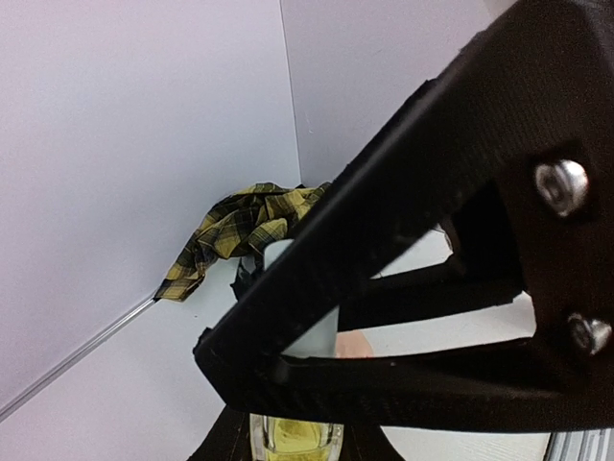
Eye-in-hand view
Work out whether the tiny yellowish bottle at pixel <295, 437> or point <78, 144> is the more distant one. point <78, 144>
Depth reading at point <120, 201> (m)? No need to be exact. 0.54 m
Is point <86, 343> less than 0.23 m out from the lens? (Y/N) N
